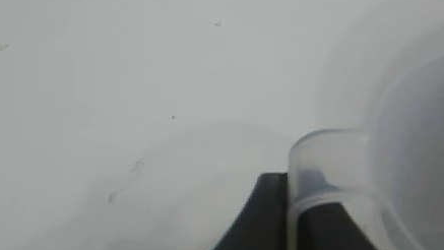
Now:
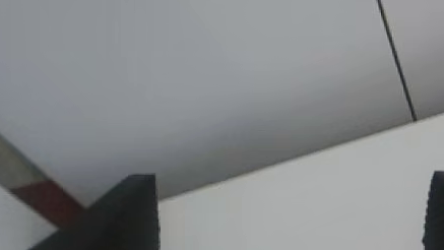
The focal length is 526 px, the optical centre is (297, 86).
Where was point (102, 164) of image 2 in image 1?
out of view
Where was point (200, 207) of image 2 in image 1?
out of view
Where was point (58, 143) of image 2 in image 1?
out of view
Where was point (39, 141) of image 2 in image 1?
out of view
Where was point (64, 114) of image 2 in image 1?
out of view
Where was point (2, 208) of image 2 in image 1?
out of view
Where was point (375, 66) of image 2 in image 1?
out of view
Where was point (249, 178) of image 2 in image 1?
out of view
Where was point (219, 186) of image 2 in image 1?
out of view
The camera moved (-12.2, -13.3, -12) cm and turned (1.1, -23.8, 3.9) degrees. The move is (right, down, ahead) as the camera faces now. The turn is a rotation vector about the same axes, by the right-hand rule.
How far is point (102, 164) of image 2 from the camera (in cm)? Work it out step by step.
In image 1: out of view, so can't triangulate
Depth ≈ 54.5 cm
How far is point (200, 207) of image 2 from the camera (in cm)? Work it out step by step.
In image 1: out of view, so can't triangulate
Depth ≈ 49.4 cm
